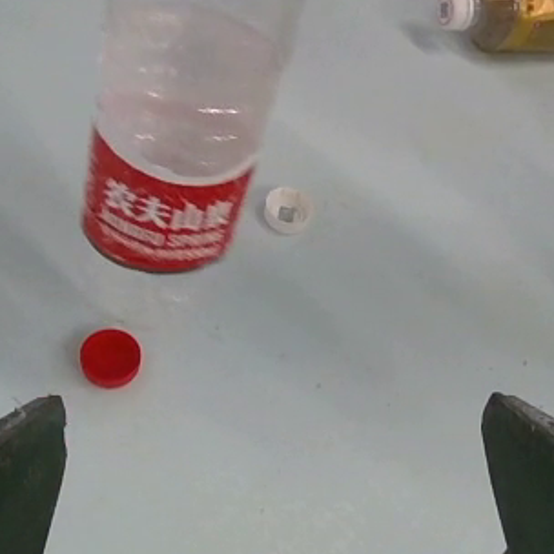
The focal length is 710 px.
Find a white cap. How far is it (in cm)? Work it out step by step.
Pixel: (287, 205)
Edge pixels: (265, 211), (312, 211)
Span in pixels = 312 - 265 = 47 px
Actual span ≈ 3.2 cm
Depth = focal length * actual span / span in pixels = 710 * 3.2 / 47 = 48.3 cm
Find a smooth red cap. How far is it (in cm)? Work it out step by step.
Pixel: (108, 358)
Edge pixels: (81, 358), (141, 358)
Span in pixels = 141 - 81 = 60 px
Actual span ≈ 3.2 cm
Depth = focal length * actual span / span in pixels = 710 * 3.2 / 60 = 37.9 cm
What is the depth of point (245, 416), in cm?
39.1
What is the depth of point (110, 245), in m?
0.294
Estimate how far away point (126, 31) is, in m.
0.246
